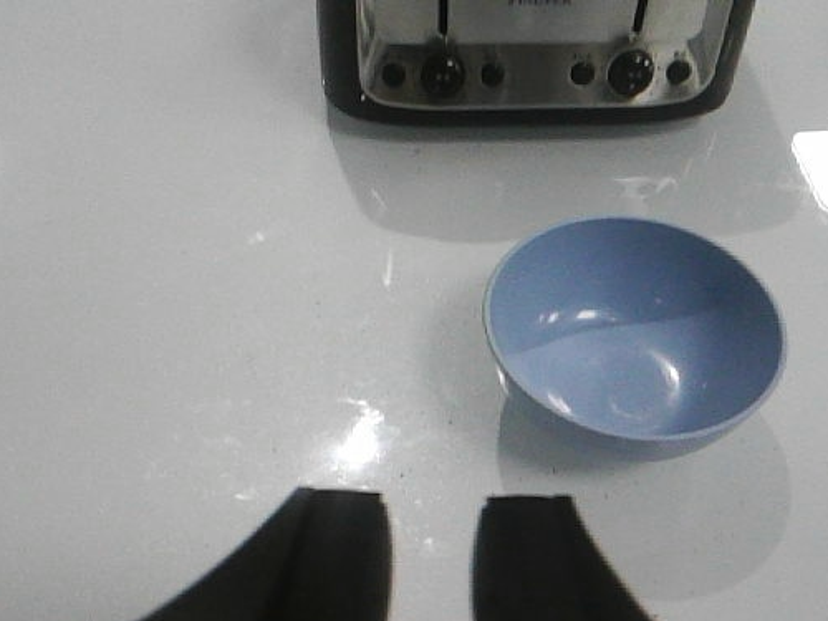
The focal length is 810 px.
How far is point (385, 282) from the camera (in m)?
0.45
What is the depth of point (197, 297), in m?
0.44
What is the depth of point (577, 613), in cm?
8.9
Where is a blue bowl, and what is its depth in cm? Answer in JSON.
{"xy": [631, 332], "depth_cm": 42.7}
